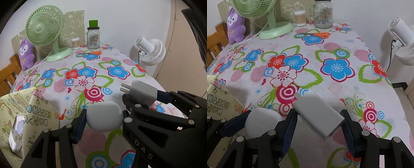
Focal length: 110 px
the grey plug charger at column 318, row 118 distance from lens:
4 in
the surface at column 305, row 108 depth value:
4 in
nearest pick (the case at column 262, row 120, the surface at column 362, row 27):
The case at column 262, row 120
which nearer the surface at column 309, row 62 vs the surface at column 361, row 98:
The surface at column 361, row 98
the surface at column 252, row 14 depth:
12 in
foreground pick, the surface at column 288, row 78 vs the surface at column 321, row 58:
The surface at column 288, row 78
